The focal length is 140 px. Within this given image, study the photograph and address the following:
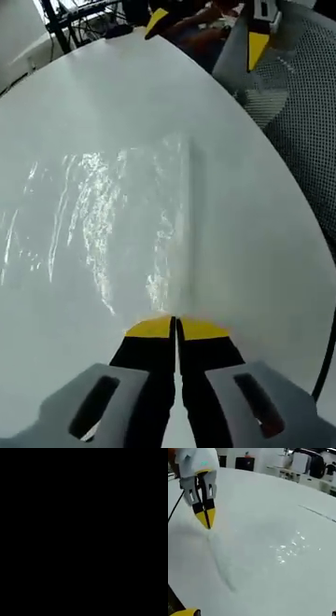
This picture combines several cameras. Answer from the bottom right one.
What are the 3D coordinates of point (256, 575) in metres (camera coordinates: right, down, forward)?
(0.007, 0.080, 0.240)

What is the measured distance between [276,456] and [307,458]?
2.850 feet

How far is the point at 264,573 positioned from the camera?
9.74 inches

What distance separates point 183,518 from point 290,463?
9.152 ft

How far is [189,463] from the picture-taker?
19.6 cm

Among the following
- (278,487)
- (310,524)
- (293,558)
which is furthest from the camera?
(278,487)

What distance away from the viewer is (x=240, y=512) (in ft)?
1.534

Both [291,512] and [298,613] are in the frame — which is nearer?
[298,613]

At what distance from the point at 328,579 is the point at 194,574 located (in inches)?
10.58

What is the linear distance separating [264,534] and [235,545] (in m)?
0.093

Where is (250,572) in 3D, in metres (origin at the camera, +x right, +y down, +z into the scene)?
(-0.004, 0.075, 0.246)

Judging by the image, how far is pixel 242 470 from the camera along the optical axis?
1449mm

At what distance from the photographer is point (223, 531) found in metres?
0.354

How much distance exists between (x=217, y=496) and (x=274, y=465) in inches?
106.33

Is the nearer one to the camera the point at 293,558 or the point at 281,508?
the point at 293,558

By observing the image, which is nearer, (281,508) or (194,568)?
(194,568)

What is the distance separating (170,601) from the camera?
0.180 m

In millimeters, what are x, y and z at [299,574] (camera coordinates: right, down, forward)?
(94, 84, 249)

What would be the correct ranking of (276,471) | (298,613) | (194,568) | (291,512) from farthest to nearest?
(276,471)
(291,512)
(194,568)
(298,613)

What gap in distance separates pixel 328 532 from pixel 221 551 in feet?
1.163

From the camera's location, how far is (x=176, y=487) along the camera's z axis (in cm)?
73.4

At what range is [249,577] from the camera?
235 mm

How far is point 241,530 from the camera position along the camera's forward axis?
36.8cm
